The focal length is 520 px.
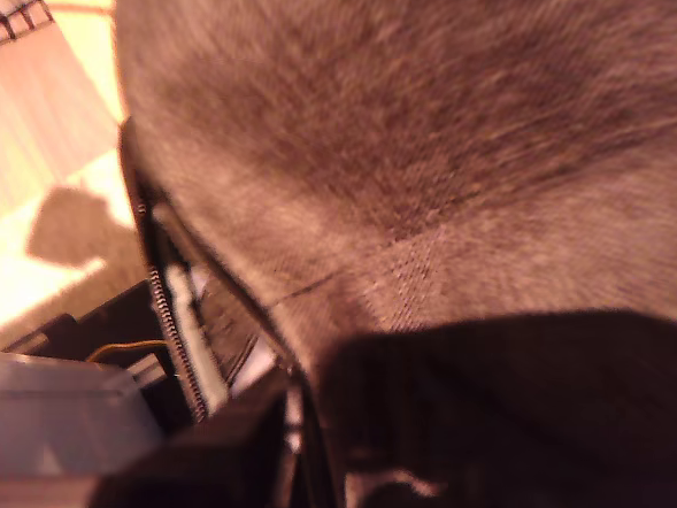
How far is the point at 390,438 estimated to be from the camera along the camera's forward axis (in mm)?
109

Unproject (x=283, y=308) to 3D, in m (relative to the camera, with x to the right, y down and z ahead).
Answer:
(-0.012, 0.012, 0.115)

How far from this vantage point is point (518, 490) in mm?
75

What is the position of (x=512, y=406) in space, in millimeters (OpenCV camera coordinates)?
(34, 30, 101)

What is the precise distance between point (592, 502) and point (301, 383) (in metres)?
0.066

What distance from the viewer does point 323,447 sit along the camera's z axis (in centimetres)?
10.9

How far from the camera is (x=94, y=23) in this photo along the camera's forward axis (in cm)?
30.4

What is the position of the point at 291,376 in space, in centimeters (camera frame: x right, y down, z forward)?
(-1.0, 2.7, 11.4)

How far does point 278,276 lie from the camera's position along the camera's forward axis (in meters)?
0.115

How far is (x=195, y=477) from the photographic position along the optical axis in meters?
0.076

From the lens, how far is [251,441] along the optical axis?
9.5 cm

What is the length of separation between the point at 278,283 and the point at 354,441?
3.7 cm

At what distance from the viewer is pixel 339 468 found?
0.353ft

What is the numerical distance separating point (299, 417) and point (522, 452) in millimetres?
47

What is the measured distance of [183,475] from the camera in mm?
75

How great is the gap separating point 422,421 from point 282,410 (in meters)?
0.031
